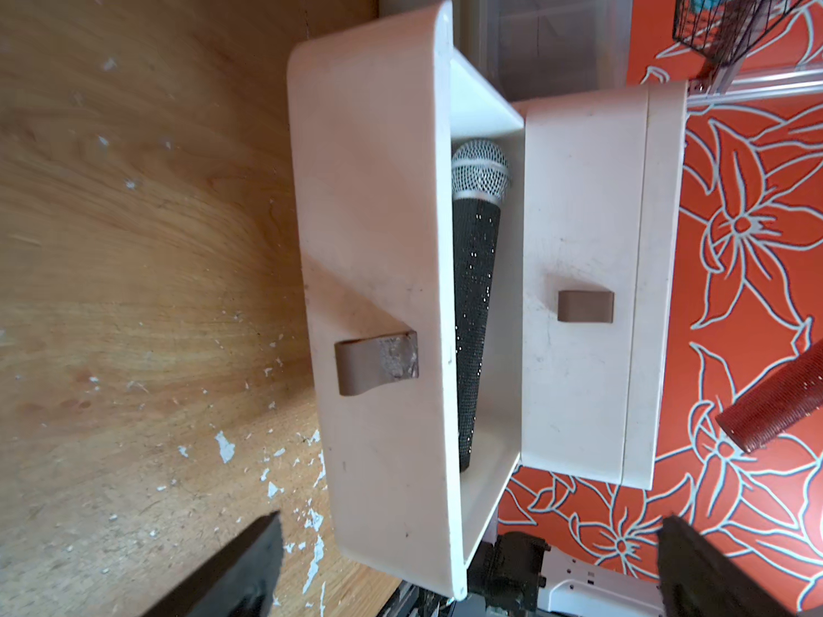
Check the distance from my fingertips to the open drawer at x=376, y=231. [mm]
It measures 118mm.
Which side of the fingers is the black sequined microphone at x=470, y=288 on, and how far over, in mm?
5mm right or so.
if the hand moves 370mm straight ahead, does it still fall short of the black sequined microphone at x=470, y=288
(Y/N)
N
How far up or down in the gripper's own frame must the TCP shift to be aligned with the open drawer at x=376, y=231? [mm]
Go 47mm up.
